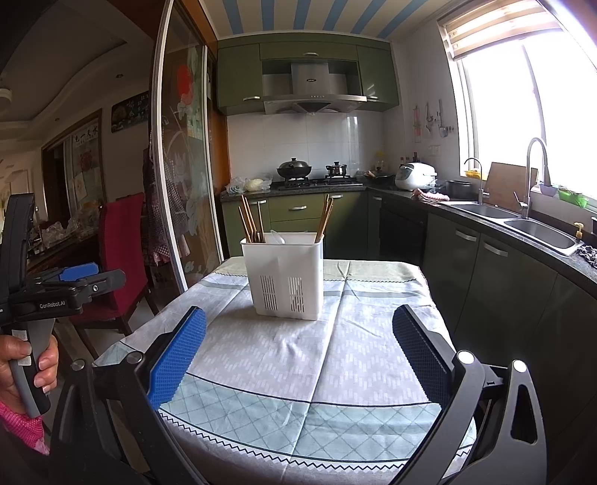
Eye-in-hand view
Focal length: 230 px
<question>I need the actual distance from pixel <441, 96> to pixel <106, 297>, not the on-screen one.</question>
<answer>Around 8.7 ft, point to point.</answer>
<question>Say the depth of pixel <106, 297>.</question>
<answer>I'd estimate 2.9 ft.</answer>
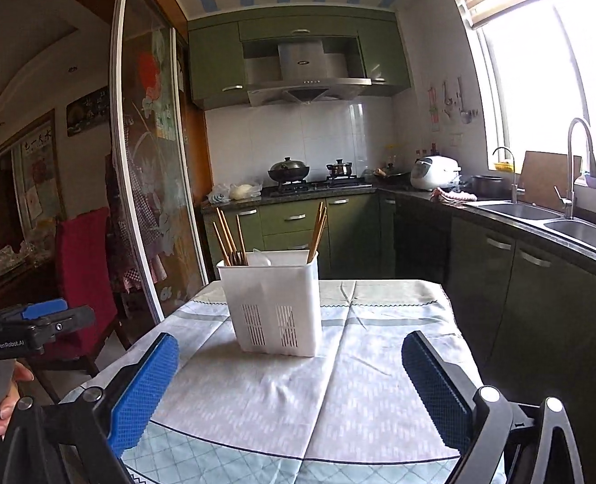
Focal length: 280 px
<question>I need the actual distance from pixel <197, 235> to pixel <350, 437>, not the on-screen one.</question>
<answer>Around 5.6 ft, point to point.</answer>
<question>Say the depth of pixel <350, 437>.</question>
<answer>I'd estimate 0.8 ft.</answer>
